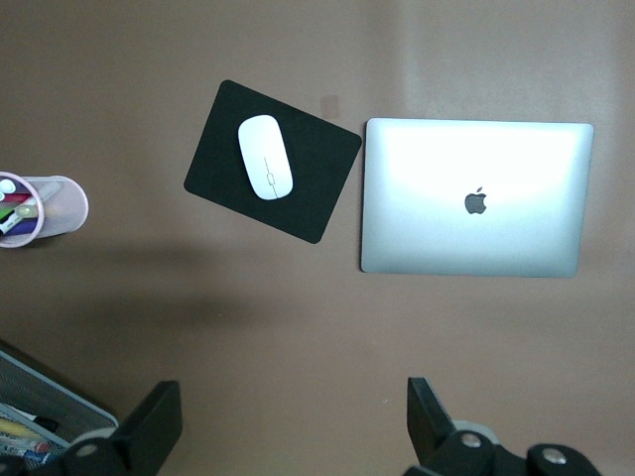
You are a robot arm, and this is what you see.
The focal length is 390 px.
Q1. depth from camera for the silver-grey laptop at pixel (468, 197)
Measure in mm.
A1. 522

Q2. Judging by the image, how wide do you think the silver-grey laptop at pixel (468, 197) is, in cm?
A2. 20.9

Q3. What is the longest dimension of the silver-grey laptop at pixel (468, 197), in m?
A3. 0.302

